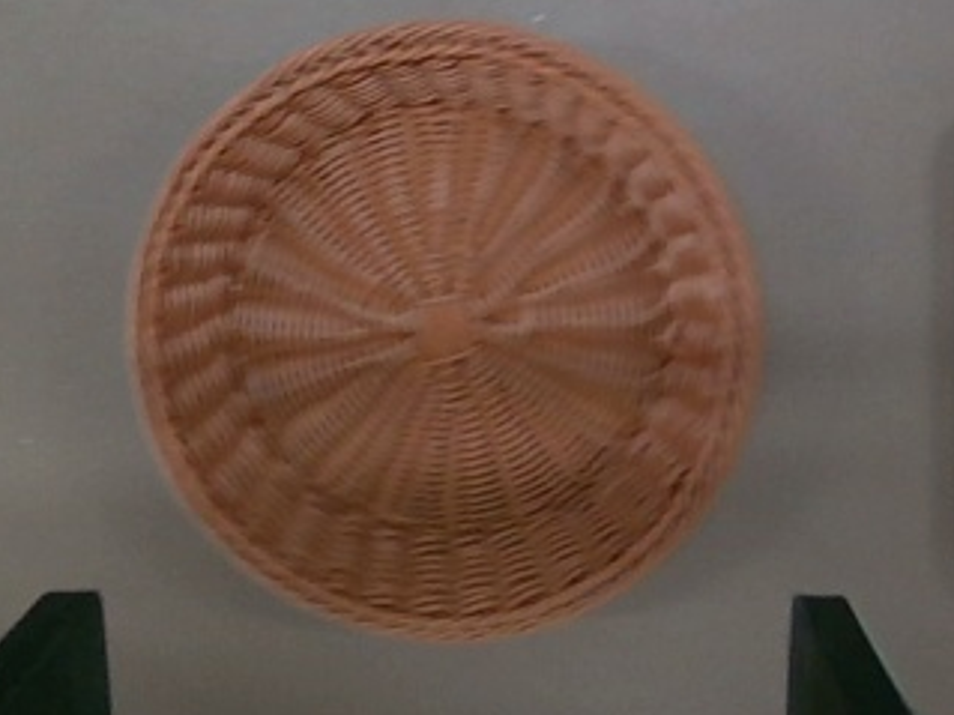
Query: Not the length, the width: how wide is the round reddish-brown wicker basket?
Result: about 28.8 cm
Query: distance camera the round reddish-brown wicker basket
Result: about 57.9 cm
